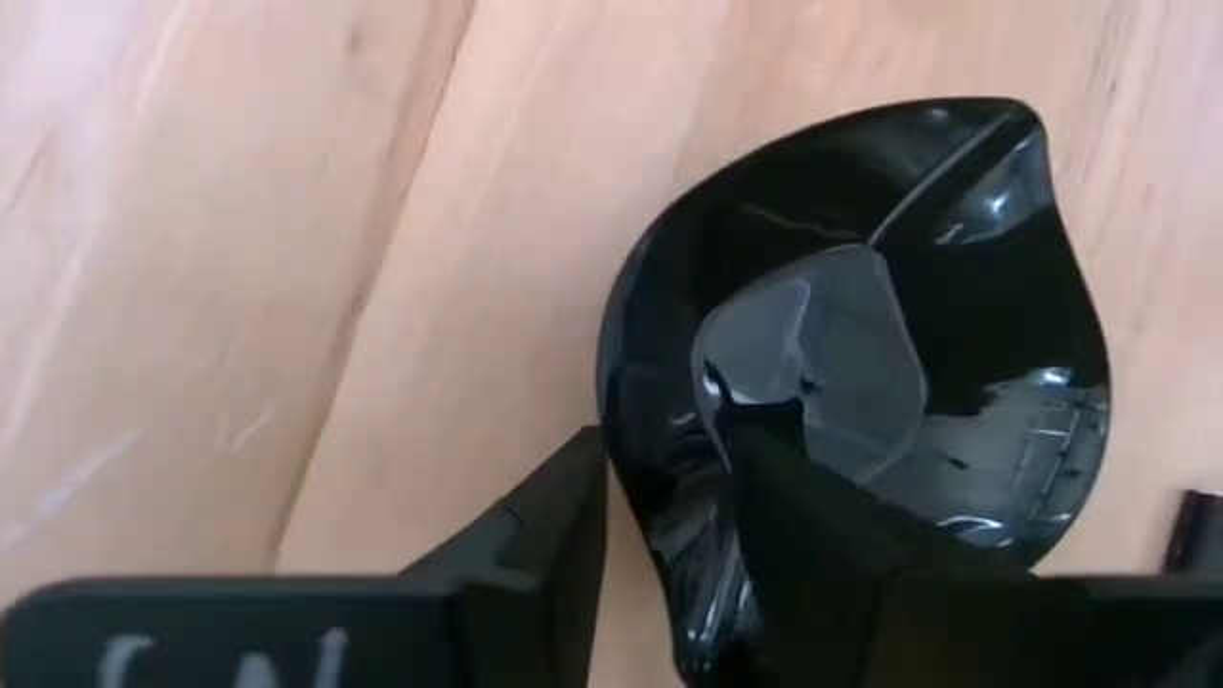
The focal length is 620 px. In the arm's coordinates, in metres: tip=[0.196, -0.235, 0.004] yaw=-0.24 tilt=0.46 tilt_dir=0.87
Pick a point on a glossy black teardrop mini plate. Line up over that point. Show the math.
Glossy black teardrop mini plate: at (879, 344)
Spot straight below the gripper: (674, 458)
Gap right in the image ≈ 0.031 m
Gap up in the image ≈ 0.020 m
Image right, in the arm's axes = (cos(yaw), sin(yaw)) = (cos(-0.24), sin(-0.24)) = (0.971, -0.238)
Image up, in the arm's axes = (-sin(yaw), cos(yaw)) = (0.238, 0.971)
Move = gap right × image right + gap up × image up = 0.031 × (0.971, -0.238) + 0.020 × (0.238, 0.971) = (0.035, 0.012) m
Goal = tip + move = (0.196, -0.235) + (0.035, 0.012) = (0.231, -0.223) m
Length of the move = √(0.035² + 0.012²) = 0.037 m
Lined up before the move (within 0.02 m)? 0.037 ≥ 0.02, so no
